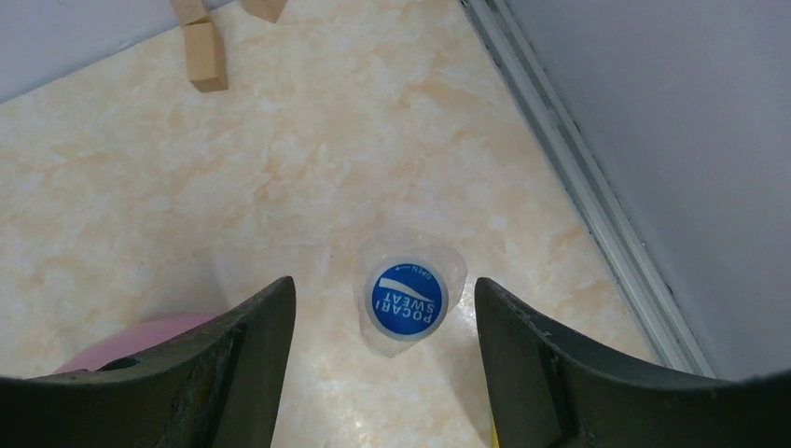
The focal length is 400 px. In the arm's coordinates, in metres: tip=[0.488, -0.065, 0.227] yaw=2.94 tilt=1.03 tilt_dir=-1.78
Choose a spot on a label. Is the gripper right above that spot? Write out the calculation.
Label: at (408, 289)
Going straight down, the gripper lands at: (385, 282)
Gap right in the image ~ 0.008 m
Gap up in the image ~ -0.003 m
Image right, in the arm's axes = (cos(yaw), sin(yaw)) = (cos(2.94), sin(2.94)) = (-0.980, 0.200)
Image up, in the arm's axes = (-sin(yaw), cos(yaw)) = (-0.200, -0.980)
Move = gap right * image right + gap up * image up = 0.008 * (-0.980, 0.200) + (-0.003) * (-0.200, -0.980) = (-0.007, 0.005) m
New position = tip + move = (0.488, -0.065) + (-0.007, 0.005) = (0.481, -0.060) m
Length of the move = sqrt((-0.007)**2 + 0.005**2) = 0.009 m
Lined up (within 0.02 m)? 0.009 < 0.02, so yes
